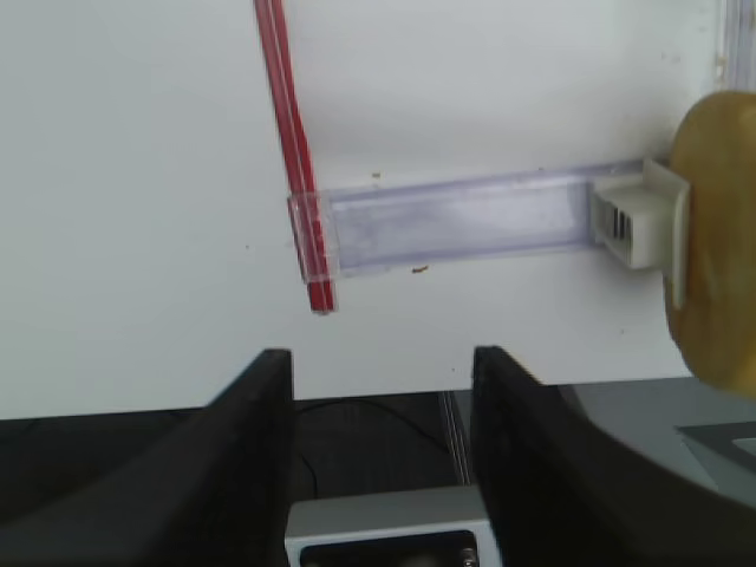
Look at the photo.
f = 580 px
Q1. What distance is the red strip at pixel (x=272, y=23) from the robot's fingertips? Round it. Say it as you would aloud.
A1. Six inches

